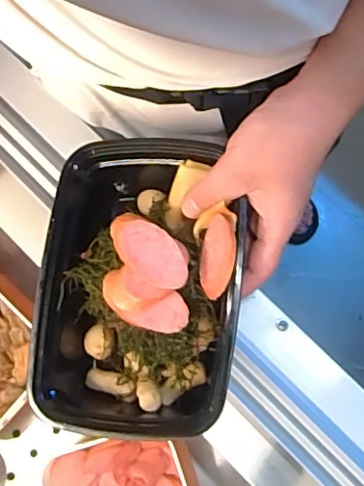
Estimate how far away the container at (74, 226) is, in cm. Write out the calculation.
Opposite edges: (137, 138), (137, 438)
True span: about 22.5 cm
Span in the image = 438 - 138 = 300 px
Focal length: about 550 px
Depth = focal length * true span / span in the image = 550 * 22.5 / 300 = 41.2 cm
